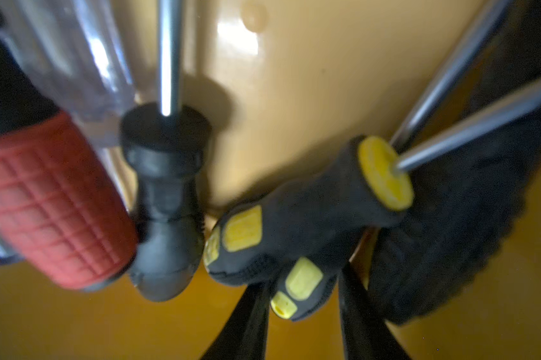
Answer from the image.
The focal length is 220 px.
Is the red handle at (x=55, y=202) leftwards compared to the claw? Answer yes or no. yes
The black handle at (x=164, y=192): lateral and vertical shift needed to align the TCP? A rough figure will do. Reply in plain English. 0.04 metres to the left and 0.05 metres up.
